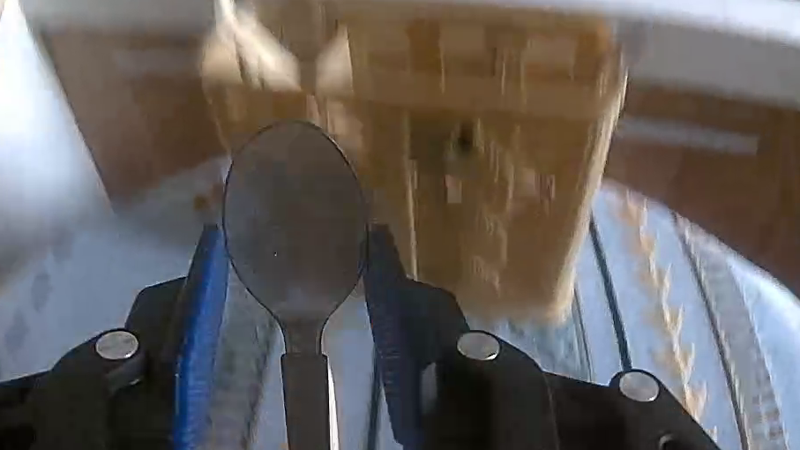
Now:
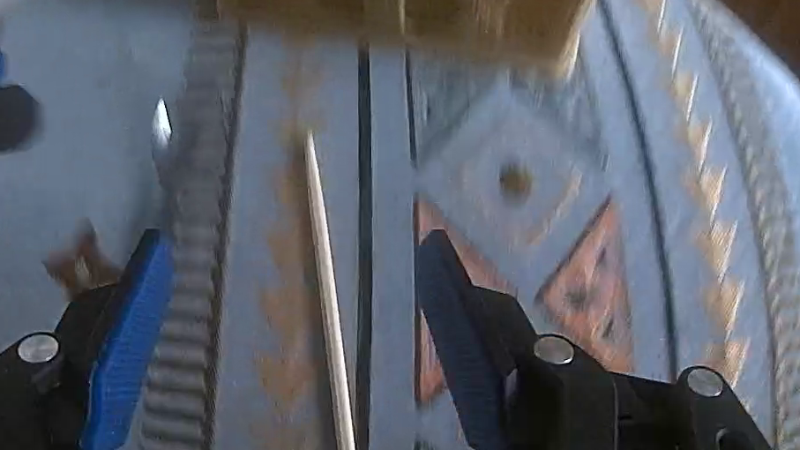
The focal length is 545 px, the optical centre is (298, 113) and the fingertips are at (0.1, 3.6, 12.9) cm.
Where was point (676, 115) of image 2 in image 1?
[663, 342]
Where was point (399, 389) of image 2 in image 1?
out of view
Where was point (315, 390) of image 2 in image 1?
out of view
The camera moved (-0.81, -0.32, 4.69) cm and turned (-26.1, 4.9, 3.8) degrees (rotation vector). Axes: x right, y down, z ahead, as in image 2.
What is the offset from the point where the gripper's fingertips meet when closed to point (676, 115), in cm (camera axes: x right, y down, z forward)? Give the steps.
Same point in image 1: (663, 342)
Lens distortion: too large to triangulate
Estimated depth ~ 21.8 cm
Right of the camera ~ 18.3 cm
Down from the camera ~ 0.1 cm
From the fingertips = (right, down, depth) - fingertips = (18.3, 0.1, 21.8) - (0.1, 3.6, 12.9) = (18.2, -3.5, 8.9) cm
Between the fingers? no
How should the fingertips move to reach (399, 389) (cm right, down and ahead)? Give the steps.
Same point in image 1: out of view, so can't triangulate
Estimated depth ~ 18.7 cm
Right of the camera ~ 3.8 cm
Down from the camera ~ 10.6 cm
From the fingertips = (right, down, depth) - fingertips = (3.8, 10.6, 18.7) - (0.1, 3.6, 12.9) = (3.7, 7.0, 5.8) cm
Between the fingers? no
